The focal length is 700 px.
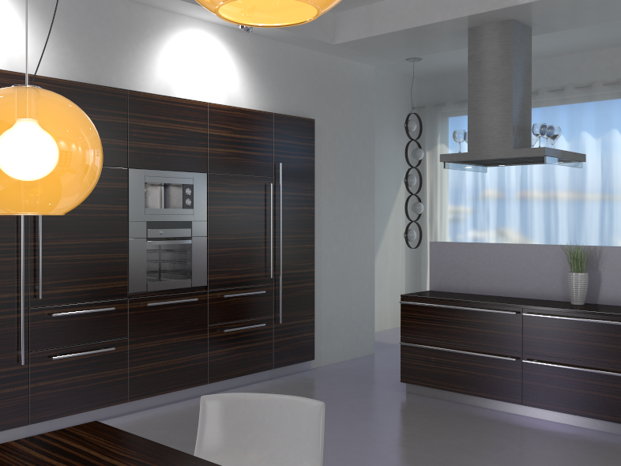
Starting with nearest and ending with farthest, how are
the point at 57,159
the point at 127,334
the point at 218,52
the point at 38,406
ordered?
the point at 57,159 → the point at 38,406 → the point at 127,334 → the point at 218,52

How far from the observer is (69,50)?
4.99 metres

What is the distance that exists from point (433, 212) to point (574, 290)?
4.47 metres

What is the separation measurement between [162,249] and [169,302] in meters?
0.43

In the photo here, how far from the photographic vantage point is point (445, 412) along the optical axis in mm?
5513

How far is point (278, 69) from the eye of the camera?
6638 mm

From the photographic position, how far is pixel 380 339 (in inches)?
347

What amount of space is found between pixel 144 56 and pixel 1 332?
2360mm

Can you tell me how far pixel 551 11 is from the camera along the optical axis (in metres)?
5.75

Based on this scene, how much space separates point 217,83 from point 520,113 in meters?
2.63

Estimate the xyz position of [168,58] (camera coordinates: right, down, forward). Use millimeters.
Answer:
(-1156, -1420, 5660)

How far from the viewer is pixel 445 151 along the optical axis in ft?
31.7

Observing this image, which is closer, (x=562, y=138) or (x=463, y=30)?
(x=463, y=30)

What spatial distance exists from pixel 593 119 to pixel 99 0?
19.2ft

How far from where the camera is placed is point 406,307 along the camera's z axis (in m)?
6.06

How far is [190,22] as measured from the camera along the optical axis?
583 cm

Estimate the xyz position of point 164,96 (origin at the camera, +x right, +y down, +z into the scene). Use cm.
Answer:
(-117, -109, 556)

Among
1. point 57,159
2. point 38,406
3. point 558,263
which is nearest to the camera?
point 57,159

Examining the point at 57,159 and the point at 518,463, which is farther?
the point at 518,463

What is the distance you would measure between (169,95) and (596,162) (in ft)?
17.2

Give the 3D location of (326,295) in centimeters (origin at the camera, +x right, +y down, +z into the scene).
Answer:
(17, 64, 723)

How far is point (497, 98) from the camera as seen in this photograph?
19.9 feet

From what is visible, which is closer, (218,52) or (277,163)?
(218,52)
